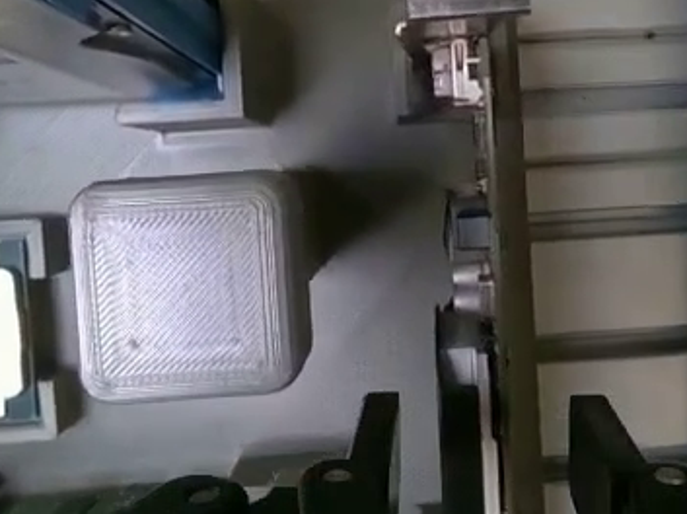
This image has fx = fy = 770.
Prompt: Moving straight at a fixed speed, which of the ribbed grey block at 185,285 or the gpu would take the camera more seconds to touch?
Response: The gpu.

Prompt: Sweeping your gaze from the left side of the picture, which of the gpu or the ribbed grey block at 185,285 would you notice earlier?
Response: The ribbed grey block.

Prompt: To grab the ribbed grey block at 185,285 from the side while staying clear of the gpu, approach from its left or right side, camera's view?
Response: Left.

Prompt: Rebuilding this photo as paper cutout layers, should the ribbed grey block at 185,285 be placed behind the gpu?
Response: No.

